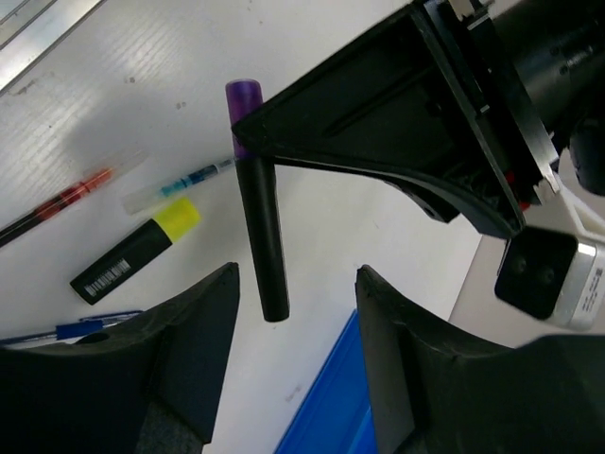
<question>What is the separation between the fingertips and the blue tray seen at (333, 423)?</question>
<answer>~33.7 cm.</answer>
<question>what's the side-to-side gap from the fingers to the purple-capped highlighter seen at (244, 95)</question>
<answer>Left 2.1 cm.</answer>
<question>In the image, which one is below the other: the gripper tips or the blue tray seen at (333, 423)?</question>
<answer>The blue tray seen at (333, 423).</answer>
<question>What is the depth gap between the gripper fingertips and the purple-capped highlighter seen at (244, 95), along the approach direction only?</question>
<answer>~5.4 cm.</answer>
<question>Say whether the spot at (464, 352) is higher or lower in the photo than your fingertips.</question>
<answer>Lower.</answer>
